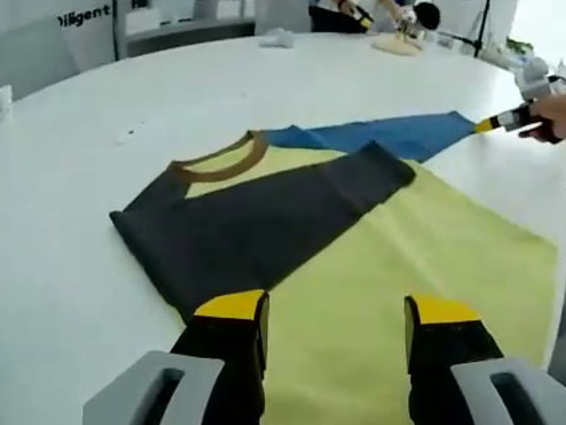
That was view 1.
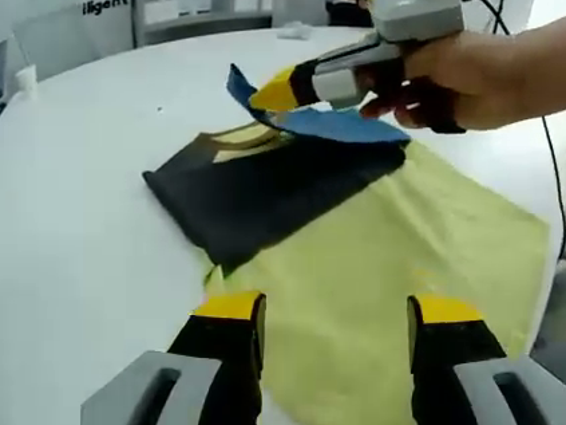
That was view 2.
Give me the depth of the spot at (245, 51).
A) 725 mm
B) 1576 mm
A) 725 mm

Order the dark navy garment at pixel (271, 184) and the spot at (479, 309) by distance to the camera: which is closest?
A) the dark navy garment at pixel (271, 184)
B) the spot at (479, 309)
B) the spot at (479, 309)

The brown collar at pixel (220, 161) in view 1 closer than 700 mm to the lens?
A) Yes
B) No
A) Yes

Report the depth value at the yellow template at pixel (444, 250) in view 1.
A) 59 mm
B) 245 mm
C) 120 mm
B) 245 mm

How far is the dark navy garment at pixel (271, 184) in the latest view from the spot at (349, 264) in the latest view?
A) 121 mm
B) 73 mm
A) 121 mm

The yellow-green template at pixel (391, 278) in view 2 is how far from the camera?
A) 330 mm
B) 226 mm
B) 226 mm

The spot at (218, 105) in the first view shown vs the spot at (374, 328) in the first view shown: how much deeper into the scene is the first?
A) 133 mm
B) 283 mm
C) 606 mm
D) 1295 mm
B) 283 mm

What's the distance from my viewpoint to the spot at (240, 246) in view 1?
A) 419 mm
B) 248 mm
B) 248 mm

